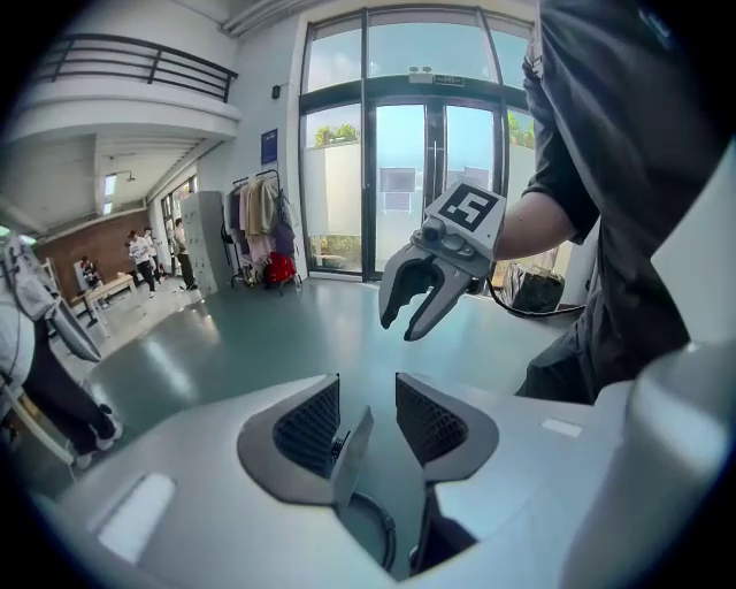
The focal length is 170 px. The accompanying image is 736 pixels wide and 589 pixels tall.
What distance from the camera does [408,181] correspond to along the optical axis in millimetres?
1620

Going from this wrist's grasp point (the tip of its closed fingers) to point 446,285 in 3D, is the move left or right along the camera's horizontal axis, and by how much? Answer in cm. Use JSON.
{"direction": "right", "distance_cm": 7.7}

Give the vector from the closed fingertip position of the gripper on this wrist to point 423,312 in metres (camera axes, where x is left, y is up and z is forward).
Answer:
(-0.050, 0.031, 0.062)

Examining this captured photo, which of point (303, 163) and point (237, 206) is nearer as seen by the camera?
point (237, 206)

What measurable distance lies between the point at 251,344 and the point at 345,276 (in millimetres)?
1335

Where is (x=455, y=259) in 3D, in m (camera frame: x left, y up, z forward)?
(-0.100, 0.035, 0.182)

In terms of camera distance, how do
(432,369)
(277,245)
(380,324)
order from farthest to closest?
(277,245), (380,324), (432,369)

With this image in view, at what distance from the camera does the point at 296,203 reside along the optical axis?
1.866 m

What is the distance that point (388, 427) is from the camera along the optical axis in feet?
2.381

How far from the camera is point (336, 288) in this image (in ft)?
6.606

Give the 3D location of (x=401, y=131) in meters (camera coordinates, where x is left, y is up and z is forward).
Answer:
(-0.358, 1.648, 1.415)

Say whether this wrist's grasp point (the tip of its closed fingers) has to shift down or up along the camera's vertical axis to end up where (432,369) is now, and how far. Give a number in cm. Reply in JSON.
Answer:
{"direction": "down", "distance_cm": 46.1}

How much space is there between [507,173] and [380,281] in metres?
1.882

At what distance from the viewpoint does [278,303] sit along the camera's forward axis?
172.7 centimetres

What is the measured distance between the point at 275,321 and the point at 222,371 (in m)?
0.613

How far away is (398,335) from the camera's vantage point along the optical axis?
4.329ft

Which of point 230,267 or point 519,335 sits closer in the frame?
point 519,335

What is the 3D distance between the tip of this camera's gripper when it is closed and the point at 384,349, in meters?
1.153

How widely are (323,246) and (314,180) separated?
2.792ft

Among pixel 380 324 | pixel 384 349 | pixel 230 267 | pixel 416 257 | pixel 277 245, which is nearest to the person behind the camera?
pixel 416 257

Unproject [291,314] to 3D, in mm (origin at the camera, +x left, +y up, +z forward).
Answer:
(716, -231, 1555)

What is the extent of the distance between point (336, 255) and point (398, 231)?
86.5 centimetres

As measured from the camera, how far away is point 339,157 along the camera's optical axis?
1.689 metres

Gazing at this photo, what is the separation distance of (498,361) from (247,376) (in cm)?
172.1

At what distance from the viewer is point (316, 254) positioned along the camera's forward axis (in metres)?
2.320

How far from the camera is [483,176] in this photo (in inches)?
54.83

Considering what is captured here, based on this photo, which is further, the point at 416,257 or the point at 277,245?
the point at 277,245
